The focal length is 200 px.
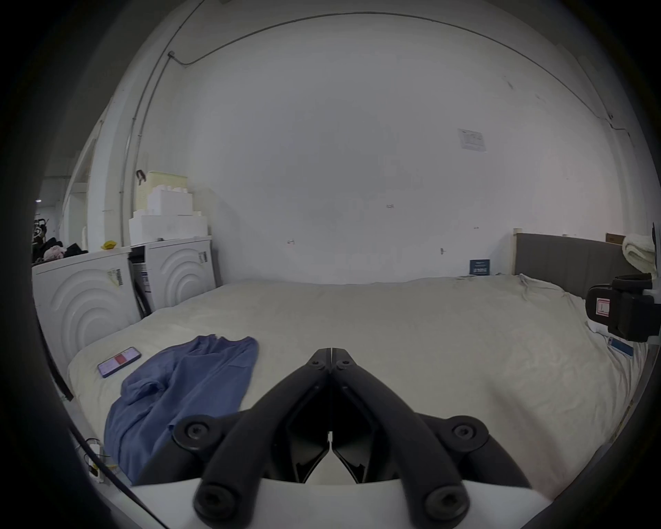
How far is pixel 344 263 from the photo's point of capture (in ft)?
4.000

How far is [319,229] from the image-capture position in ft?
3.965

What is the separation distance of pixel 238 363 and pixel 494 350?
65.2 centimetres

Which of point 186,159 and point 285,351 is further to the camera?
point 186,159

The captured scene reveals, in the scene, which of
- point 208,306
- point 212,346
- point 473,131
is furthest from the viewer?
point 473,131

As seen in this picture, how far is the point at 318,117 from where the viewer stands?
1.070 metres

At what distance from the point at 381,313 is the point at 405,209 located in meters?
0.724

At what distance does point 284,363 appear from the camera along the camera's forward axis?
42.5cm

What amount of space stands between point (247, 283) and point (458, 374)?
1.186m

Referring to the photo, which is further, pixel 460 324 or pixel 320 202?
pixel 320 202

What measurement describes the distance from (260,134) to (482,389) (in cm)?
169.7

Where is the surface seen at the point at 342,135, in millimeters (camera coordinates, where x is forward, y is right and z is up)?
(1076, 75, 835)

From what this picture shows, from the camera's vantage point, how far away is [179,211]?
3.134ft

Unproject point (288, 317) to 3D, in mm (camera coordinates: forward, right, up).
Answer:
(683, -155, -191)

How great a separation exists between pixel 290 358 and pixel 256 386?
120mm

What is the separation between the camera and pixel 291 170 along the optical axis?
116.5 cm

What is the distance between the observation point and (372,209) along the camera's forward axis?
1141mm

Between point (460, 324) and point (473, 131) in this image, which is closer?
point (460, 324)

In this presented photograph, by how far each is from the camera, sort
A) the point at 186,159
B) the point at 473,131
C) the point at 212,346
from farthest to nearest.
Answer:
the point at 186,159 > the point at 473,131 > the point at 212,346

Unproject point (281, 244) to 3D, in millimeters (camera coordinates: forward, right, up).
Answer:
(1264, -331, 137)

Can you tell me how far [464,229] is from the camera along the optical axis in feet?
3.508

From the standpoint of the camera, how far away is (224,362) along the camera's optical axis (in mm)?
391

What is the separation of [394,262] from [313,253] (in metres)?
0.513
